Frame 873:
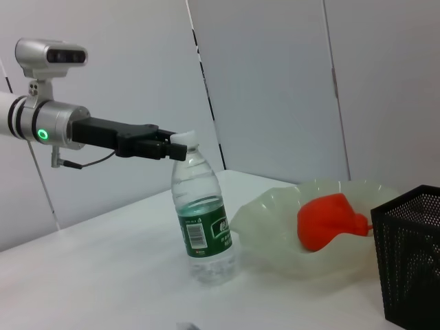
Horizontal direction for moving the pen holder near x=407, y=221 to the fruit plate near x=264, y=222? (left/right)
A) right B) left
B
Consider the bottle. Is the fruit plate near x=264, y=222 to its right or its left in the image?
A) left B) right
B
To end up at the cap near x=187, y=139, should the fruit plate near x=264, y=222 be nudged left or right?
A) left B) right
A
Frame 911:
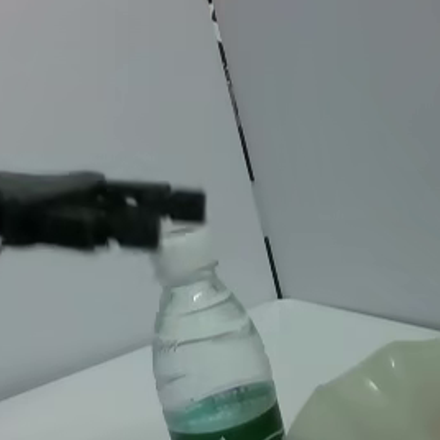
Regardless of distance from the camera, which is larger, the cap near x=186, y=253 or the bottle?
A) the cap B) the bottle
B
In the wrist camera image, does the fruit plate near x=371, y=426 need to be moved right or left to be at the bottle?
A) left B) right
A
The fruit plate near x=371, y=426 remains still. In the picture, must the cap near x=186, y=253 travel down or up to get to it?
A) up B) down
B
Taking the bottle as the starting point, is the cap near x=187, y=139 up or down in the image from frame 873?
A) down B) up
B
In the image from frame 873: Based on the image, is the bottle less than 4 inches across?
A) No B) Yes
B
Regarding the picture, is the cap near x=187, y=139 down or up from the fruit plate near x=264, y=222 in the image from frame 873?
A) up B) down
A
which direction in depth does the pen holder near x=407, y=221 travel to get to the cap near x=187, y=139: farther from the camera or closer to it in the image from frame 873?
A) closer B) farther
B
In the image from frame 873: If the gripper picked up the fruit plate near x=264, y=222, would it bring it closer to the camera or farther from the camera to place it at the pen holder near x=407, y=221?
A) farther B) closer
B
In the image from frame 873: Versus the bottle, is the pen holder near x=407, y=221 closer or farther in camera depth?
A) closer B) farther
A
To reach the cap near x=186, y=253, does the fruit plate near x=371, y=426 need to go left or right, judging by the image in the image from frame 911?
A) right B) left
B
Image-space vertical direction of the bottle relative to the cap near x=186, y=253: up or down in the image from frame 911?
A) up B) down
B
